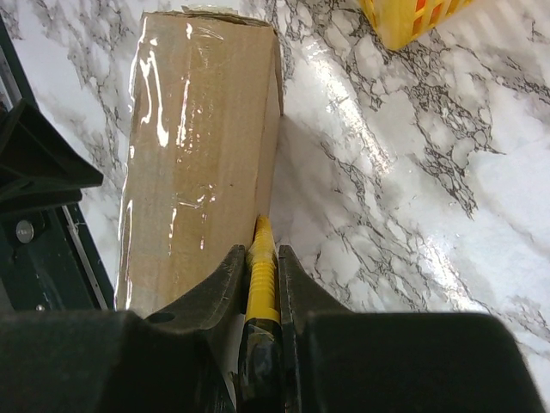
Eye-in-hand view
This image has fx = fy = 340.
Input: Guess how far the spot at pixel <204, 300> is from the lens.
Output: 8.7 centimeters
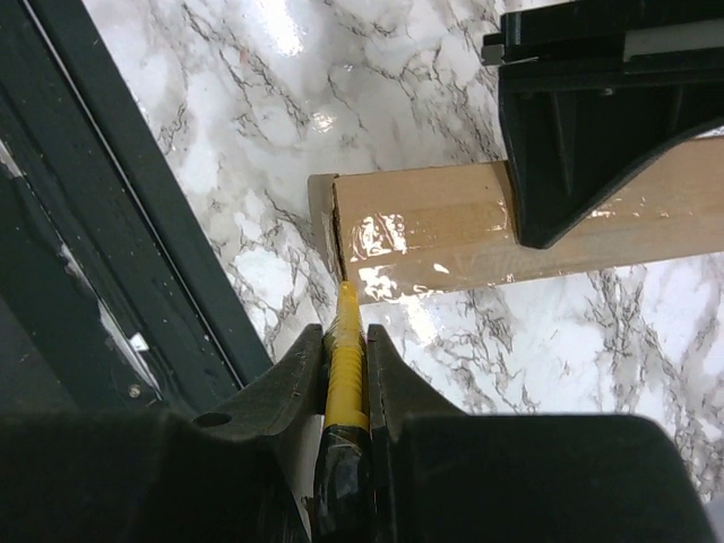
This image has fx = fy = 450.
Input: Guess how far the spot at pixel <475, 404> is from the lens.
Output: 44.2 centimeters
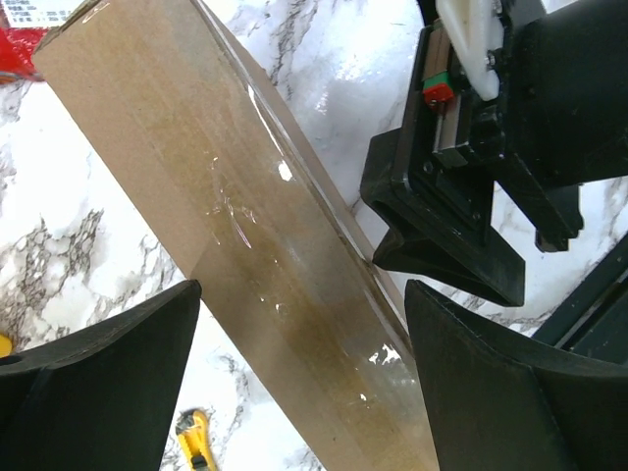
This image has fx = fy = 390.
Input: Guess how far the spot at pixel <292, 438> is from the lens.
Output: 37.8 centimeters
